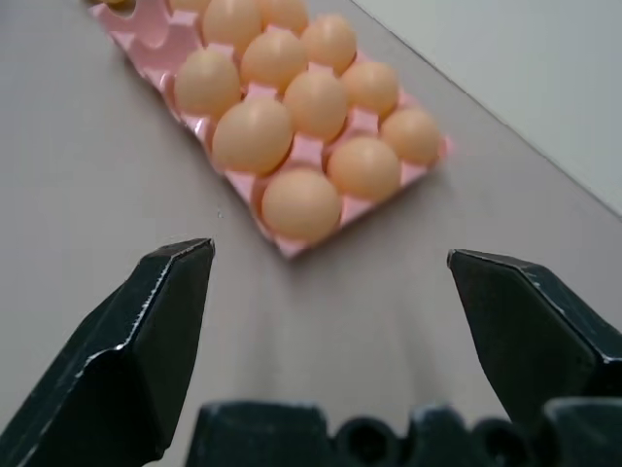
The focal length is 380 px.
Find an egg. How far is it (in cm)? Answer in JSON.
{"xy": [301, 203], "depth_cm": 18.4}
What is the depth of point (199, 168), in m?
0.236
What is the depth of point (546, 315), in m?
0.066
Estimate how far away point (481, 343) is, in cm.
8.8
